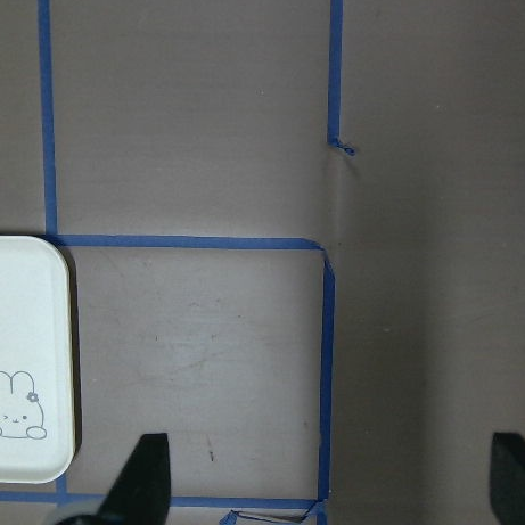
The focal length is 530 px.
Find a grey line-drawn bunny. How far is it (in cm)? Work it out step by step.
Location: (14, 413)
Endpoints: (14, 437), (15, 372)
Size in the image = √((15 − 14)² + (437 − 372)²) = 65 px
Real size ≈ 6.1 cm
Depth = focal length × real size / size in the image = 530 × 6.1 / 65 = 49.7 cm
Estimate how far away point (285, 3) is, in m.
0.429
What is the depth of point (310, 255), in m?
0.456
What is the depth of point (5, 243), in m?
0.456
